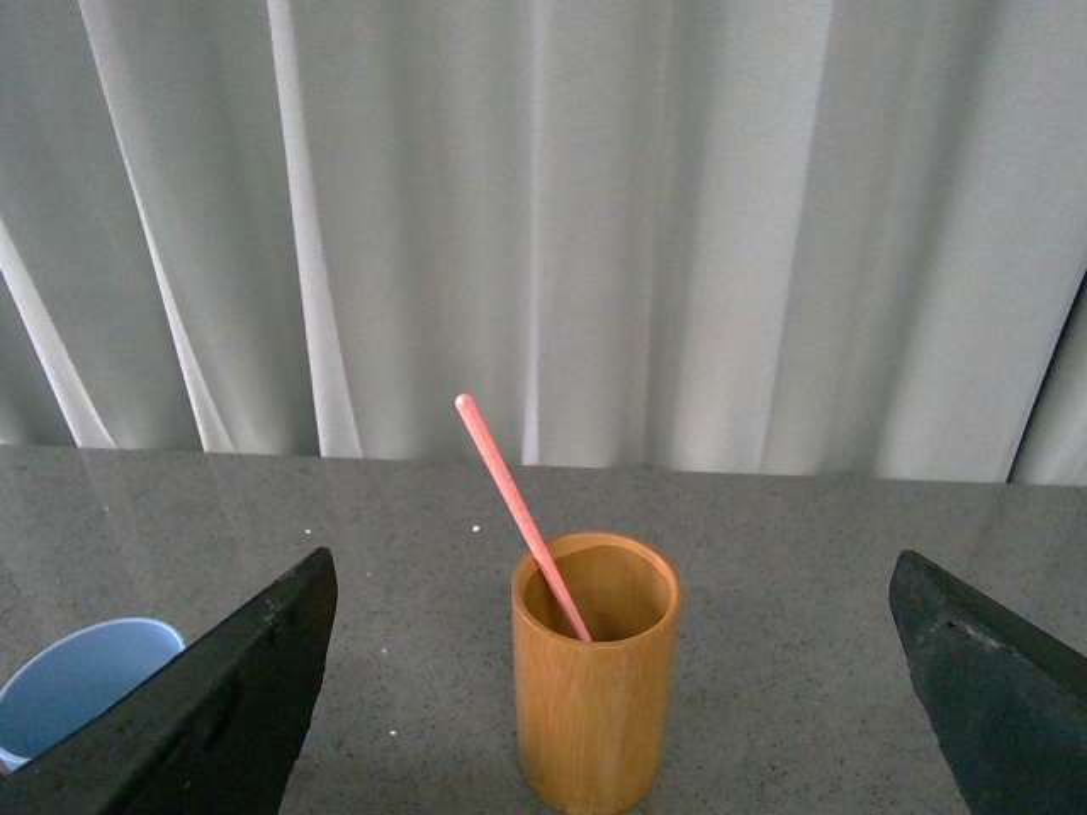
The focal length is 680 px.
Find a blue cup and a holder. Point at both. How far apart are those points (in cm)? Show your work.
Blue cup: at (75, 688), depth ≈ 33.1 cm
Holder: at (593, 681), depth ≈ 30.1 cm
Difference in the image plane ≈ 25.4 cm
Depth difference = 33.1 - 30.1 = 3.0 cm
Straight-line distance = √(difference in the image plane² + depth difference²) = √(25.4² + 3.0²) = 25.6 cm
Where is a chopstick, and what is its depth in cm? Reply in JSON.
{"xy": [520, 511], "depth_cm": 33.3}
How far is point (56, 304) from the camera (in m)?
0.594
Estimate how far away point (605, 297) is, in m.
0.564
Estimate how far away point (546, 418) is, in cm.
62.1
